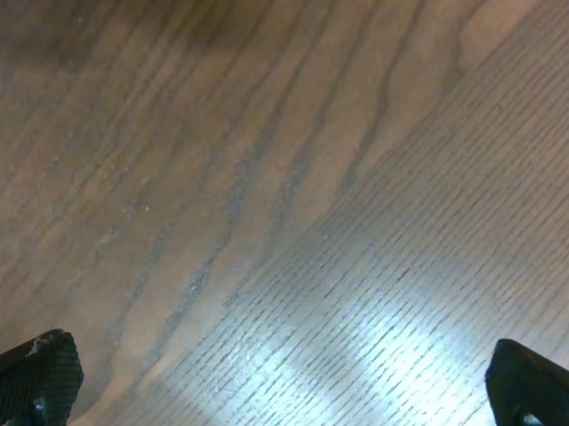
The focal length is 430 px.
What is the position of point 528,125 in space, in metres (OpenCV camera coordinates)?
(0.117, -0.042, 0.206)

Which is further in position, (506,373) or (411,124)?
(411,124)

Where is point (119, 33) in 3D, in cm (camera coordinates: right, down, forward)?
(-7.0, -7.6, 18.0)

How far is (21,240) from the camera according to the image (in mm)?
194

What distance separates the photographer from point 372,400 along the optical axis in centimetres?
22.9

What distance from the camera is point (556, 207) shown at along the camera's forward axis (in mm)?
216

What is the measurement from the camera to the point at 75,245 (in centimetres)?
19.7

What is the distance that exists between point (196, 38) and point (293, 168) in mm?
70

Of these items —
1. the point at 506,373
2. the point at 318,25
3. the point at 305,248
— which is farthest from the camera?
the point at 305,248

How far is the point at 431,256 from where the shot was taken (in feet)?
0.71

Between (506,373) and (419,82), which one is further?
(419,82)

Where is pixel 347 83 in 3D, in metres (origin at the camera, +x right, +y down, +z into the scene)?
(0.028, -0.058, 0.193)

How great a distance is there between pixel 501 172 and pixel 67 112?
0.20 metres

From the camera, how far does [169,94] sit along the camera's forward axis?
0.613ft

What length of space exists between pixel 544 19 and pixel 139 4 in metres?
0.18

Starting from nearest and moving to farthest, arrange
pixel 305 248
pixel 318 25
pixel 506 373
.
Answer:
pixel 506 373 → pixel 318 25 → pixel 305 248

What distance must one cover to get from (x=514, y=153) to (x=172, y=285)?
0.581 ft

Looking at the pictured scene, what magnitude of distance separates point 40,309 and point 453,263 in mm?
204

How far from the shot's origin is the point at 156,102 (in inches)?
7.37

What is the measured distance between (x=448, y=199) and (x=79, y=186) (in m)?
0.17

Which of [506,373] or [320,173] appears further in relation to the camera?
[320,173]

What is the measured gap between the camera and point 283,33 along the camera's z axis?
0.19m

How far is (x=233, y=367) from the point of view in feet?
0.71
